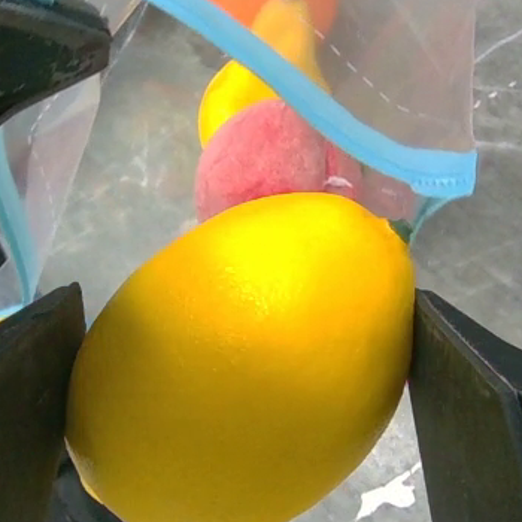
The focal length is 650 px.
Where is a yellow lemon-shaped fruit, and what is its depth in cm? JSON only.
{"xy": [240, 367], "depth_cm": 11.6}
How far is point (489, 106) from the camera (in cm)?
32.9
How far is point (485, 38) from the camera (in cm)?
33.6
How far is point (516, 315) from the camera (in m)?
0.308
